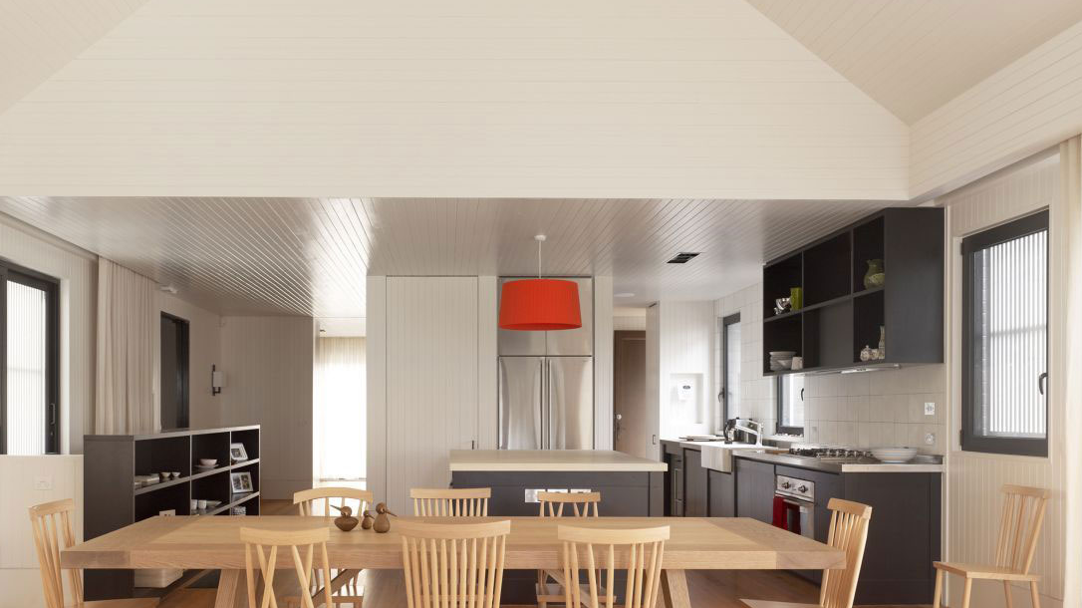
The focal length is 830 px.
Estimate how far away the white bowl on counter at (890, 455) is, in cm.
548.0
